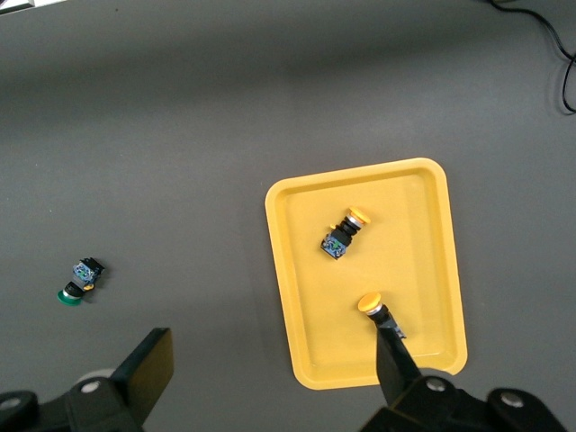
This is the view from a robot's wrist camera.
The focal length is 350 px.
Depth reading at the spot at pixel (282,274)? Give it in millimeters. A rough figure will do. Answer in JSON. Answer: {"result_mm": 542}
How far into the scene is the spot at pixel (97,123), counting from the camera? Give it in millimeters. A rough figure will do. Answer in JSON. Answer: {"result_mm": 580}
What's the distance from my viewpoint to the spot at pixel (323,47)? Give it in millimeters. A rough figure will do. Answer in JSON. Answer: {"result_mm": 527}
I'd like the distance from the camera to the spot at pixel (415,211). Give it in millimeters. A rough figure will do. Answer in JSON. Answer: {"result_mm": 532}
